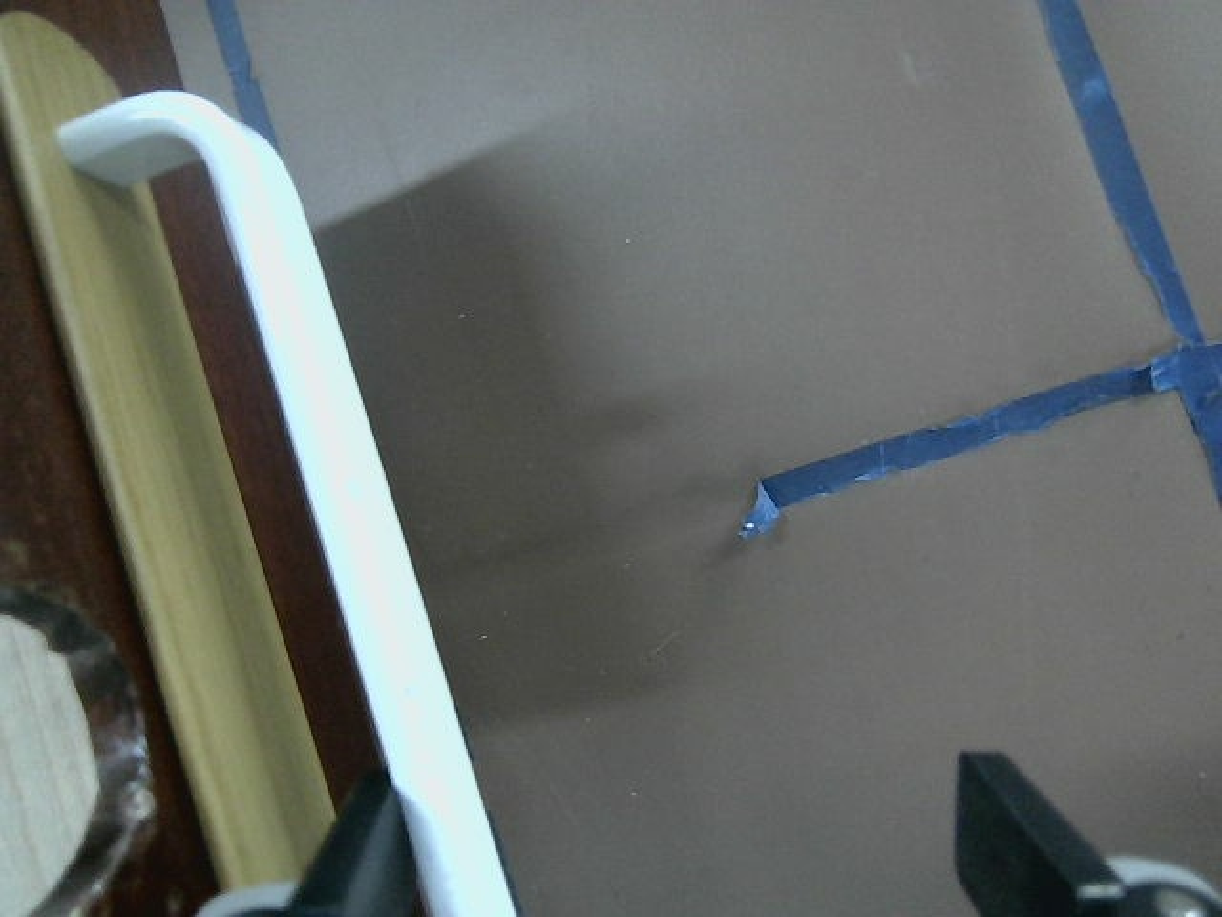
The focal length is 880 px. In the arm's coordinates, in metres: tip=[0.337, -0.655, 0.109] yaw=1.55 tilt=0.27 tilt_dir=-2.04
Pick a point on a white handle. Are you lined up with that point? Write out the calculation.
White handle: at (138, 138)
Where the gripper would land: (743, 661)
Error right in the picture ≈ -0.092 m
Error up in the picture ≈ 0.117 m
Picture right, in the arm's axes = (cos(yaw), sin(yaw)) = (cos(1.55), sin(1.55)) = (0.021, 1.000)
Picture up, in the arm's axes = (-sin(yaw), cos(yaw)) = (-1.000, 0.021)
Move = error right × picture right + error up × picture up = -0.092 × (0.021, 1.000) + 0.117 × (-1.000, 0.021) = (-0.119, -0.090) m
New position = tip + move = (0.337, -0.655) + (-0.119, -0.090) = (0.218, -0.745) m
Distance to move = √((-0.119)² + (-0.090)²) = 0.149 m
Lined up (within 0.02 m)? 0.149 ≥ 0.02, so no
